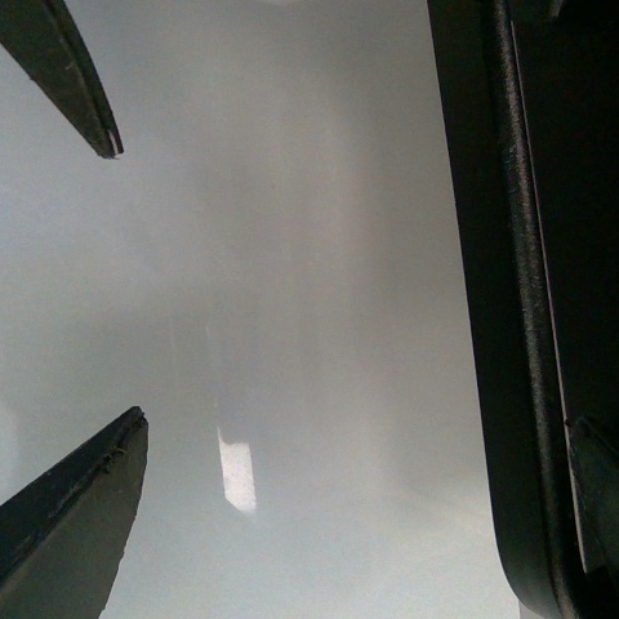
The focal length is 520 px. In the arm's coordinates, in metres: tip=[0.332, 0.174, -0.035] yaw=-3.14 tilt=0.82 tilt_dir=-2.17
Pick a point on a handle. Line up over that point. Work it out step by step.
Handle: pixel (511, 324)
Where the gripper would land: (165, 401)
Error right in the picture ≈ 0.011 m
Error up in the picture ≈ 0.019 m
Picture right, in the arm's axes = (cos(yaw), sin(yaw)) = (cos(-3.14), sin(-3.14)) = (-1.000, -0.002)
Picture up, in the arm's axes = (-sin(yaw), cos(yaw)) = (0.002, -1.000)
Move = error right · picture right + error up · picture up = 0.011 · (-1.000, -0.002) + 0.019 · (0.002, -1.000) = (-0.011, -0.019) m
Goal = tip + move = (0.332, 0.174) + (-0.011, -0.019) = (0.321, 0.155) m
Distance to move = √((-0.011)² + (-0.019)²) = 0.022 m
Lined up to begin with (within 0.02 m)? 0.022 ≥ 0.02, so no
